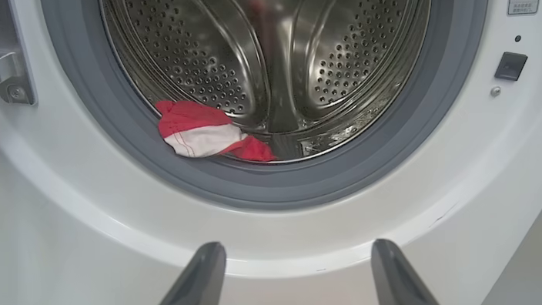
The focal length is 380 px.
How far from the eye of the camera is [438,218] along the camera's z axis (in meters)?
0.37

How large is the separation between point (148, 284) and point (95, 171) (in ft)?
0.45

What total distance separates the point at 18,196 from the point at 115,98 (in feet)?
0.42

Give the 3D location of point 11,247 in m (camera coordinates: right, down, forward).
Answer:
(-0.260, 0.095, 0.376)

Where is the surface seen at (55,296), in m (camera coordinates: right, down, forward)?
(-0.239, 0.158, 0.406)

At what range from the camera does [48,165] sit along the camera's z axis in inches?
14.17

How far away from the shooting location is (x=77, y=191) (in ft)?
1.25

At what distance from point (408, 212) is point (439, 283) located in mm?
99

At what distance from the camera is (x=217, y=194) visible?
1.271 feet

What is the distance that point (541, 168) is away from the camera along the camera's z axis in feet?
1.08

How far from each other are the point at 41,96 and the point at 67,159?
0.201 ft

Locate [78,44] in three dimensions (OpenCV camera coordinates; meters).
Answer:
(-0.151, -0.084, 0.322)

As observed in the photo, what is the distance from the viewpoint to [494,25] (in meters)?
0.31

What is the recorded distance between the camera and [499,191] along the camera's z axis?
1.145 ft

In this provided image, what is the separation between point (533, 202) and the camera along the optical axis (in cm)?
34.2

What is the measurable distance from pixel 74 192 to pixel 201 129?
0.14 meters

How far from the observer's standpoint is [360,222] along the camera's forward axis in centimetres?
38.7

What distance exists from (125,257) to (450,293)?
36.4cm
